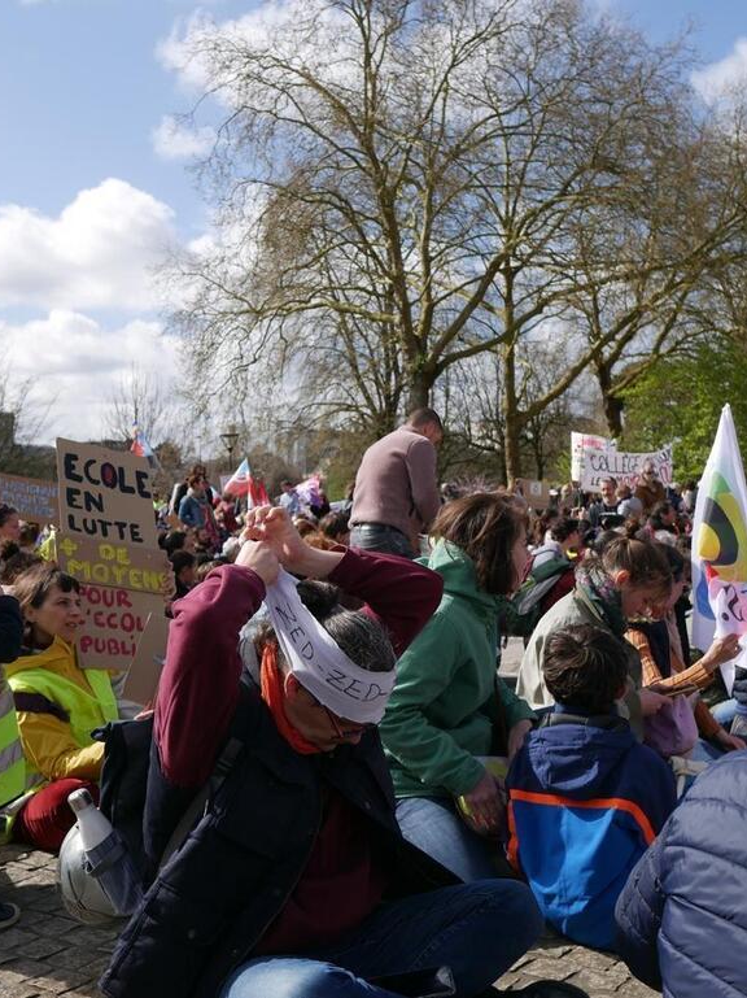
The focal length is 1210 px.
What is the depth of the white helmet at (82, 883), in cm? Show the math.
Edges: (68, 830), (111, 922)
Actual size ≈ 25.3 cm
Apparent size = √((111 − 68)² + (922 − 830)²) = 102 px
Distance from the camera = focal length × actual size ÷ apparent size = 1210 × 25.3 ÷ 102 = 300.1 cm
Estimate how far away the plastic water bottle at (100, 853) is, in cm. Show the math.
Edges: (68, 797), (135, 906)
Actual size ≈ 30.3 cm
Apparent size = √((135 − 68)² + (906 − 797)²) = 128 px
Distance from the camera = focal length × actual size ÷ apparent size = 1210 × 30.3 ÷ 128 = 286.4 cm
